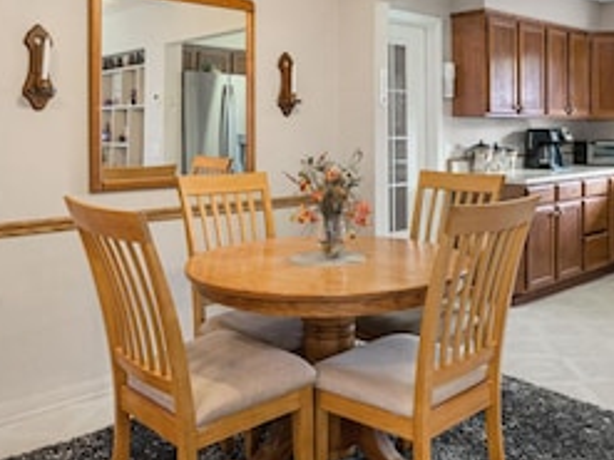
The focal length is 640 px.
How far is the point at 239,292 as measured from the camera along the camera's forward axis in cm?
205

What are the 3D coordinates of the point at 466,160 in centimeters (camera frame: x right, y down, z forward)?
(133, -60, 518)

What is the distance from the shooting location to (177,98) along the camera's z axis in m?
3.48

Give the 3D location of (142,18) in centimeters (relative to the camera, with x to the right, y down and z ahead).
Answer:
(-86, -113, 328)

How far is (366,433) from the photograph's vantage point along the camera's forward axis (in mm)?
2398

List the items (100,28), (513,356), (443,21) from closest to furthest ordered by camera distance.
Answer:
(100,28) → (513,356) → (443,21)

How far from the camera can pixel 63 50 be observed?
121 inches

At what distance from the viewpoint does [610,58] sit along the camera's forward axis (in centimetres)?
582

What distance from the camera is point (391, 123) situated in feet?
16.0

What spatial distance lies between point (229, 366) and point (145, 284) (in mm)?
456

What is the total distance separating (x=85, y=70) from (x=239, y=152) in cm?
101

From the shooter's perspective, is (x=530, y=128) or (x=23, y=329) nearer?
(x=23, y=329)

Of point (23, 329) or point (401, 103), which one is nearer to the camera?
point (23, 329)

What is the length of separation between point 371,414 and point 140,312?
78 centimetres

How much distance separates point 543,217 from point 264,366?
3.24 meters

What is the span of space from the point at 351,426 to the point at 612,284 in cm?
363

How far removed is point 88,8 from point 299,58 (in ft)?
4.56

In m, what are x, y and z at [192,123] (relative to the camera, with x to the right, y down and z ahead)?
(-0.63, -0.62, 3.56)

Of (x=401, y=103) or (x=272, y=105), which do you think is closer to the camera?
(x=272, y=105)

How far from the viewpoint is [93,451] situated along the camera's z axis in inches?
109

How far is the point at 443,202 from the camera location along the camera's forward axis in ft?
10.4

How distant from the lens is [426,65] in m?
5.00

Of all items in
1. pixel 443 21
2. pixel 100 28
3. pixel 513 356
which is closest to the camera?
pixel 100 28
